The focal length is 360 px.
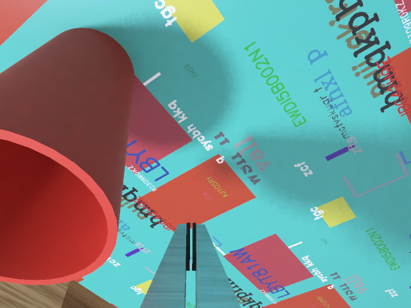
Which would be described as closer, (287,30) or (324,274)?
(287,30)

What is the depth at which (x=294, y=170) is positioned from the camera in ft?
0.754

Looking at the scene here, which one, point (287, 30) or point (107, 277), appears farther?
point (107, 277)

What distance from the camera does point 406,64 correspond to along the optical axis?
18.8 cm

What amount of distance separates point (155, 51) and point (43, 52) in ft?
0.194

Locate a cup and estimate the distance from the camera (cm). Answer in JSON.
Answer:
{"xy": [20, 187], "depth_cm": 14.6}

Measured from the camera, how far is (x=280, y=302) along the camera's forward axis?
32.1 cm

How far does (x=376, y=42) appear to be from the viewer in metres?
0.181

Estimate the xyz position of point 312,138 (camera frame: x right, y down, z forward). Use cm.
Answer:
(6.3, -0.9, 21.5)

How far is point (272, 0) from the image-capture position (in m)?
0.167

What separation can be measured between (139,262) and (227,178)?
112mm

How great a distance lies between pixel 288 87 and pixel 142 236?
15.3 cm

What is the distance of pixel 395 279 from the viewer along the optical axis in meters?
0.301

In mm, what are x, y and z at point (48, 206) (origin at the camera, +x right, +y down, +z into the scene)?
(-65, 22, 146)

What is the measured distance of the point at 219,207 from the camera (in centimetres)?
24.9

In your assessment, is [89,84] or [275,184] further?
[275,184]

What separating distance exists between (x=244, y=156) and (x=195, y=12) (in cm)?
9.1

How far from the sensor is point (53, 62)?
0.415 feet
